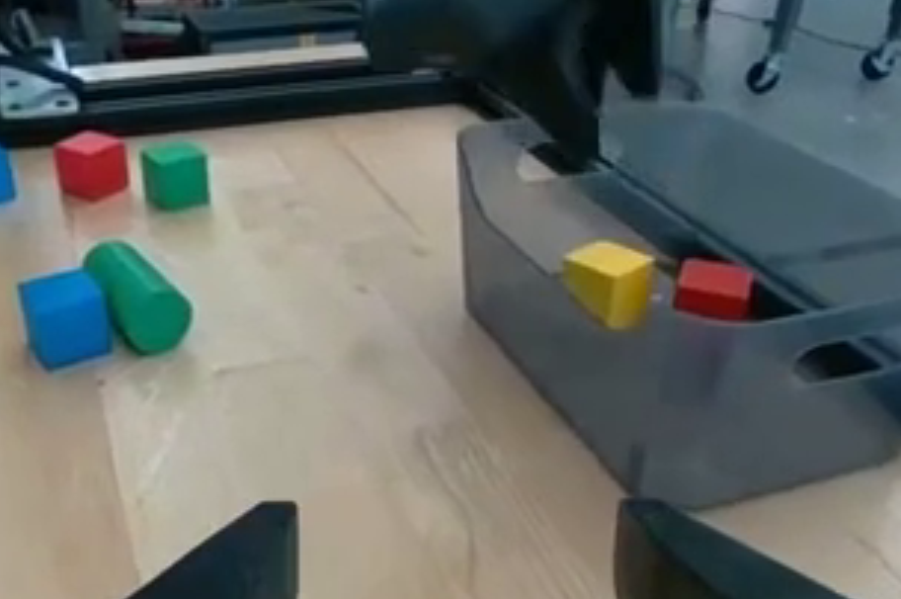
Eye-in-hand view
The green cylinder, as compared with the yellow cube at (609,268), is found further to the left in the image.
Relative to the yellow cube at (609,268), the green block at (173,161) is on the left in the image.
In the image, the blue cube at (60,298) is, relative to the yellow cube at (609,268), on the left.
